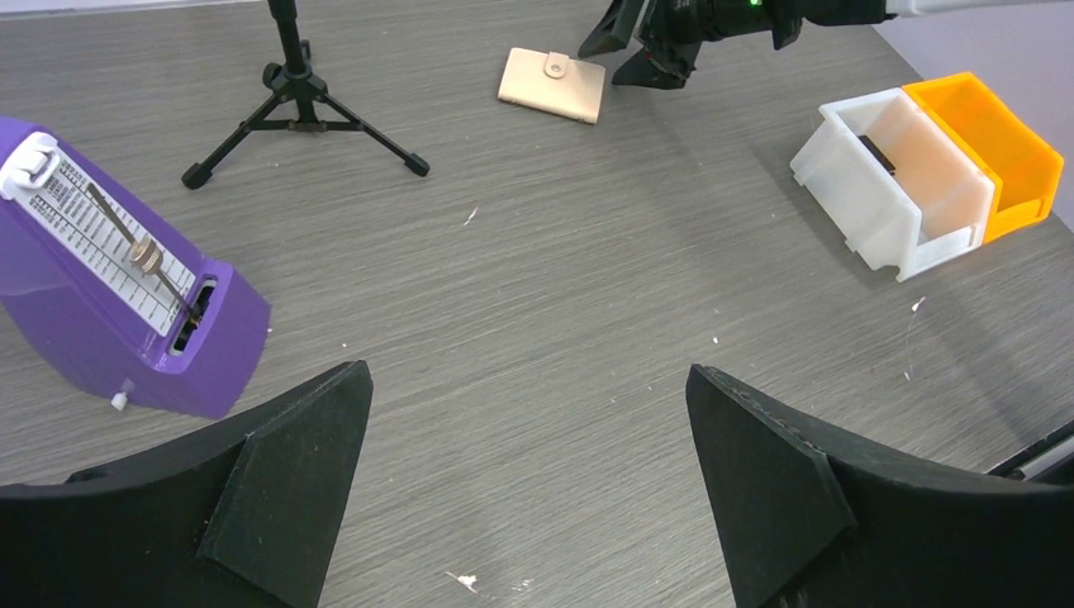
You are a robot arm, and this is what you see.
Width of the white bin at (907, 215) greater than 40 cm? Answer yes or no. no
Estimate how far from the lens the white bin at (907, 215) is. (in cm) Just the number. 48.8
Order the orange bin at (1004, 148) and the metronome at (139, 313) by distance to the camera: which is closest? metronome
